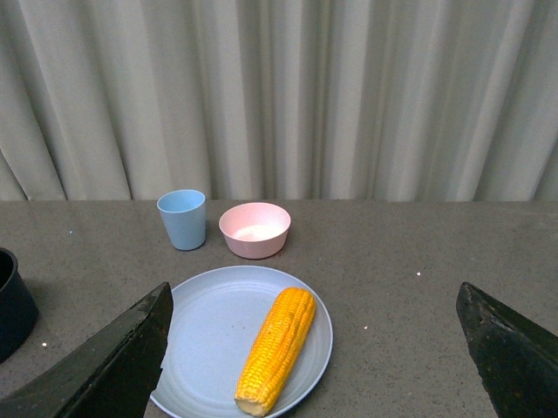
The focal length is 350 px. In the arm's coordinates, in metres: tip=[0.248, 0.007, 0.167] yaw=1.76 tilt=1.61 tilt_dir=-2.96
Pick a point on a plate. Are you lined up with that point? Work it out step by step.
Plate: at (223, 304)
Spot straight below the gripper: below the image
Error right in the image ~ -0.091 m
Error up in the image ~ 0.278 m
Image right, in the arm's axes = (cos(yaw), sin(yaw)) = (cos(1.76), sin(1.76)) = (-0.188, 0.982)
Image up, in the arm's axes = (-sin(yaw), cos(yaw)) = (-0.982, -0.188)
Move = error right * image right + error up * image up = -0.091 * (-0.188, 0.982) + 0.278 * (-0.982, -0.188) = (-0.256, -0.142) m
Target = tip + move = (0.248, 0.007) + (-0.256, -0.142) = (-0.008, -0.135) m
Distance to move = sqrt((-0.256)**2 + (-0.142)**2) = 0.293 m
Lined up (within 0.02 m)? 0.293 >= 0.02, so no
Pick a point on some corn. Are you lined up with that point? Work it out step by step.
Corn: at (282, 335)
Spot straight below the gripper: below the image
Error right in the image ~ -0.012 m
Error up in the image ~ 0.188 m
Image right, in the arm's axes = (cos(yaw), sin(yaw)) = (cos(1.76), sin(1.76)) = (-0.188, 0.982)
Image up, in the arm's axes = (-sin(yaw), cos(yaw)) = (-0.982, -0.188)
Move = error right * image right + error up * image up = -0.012 * (-0.188, 0.982) + 0.188 * (-0.982, -0.188) = (-0.182, -0.047) m
Target = tip + move = (0.248, 0.007) + (-0.182, -0.047) = (0.066, -0.040) m
Distance to move = sqrt((-0.182)**2 + (-0.047)**2) = 0.188 m
Lined up (within 0.02 m)? 0.188 >= 0.02, so no
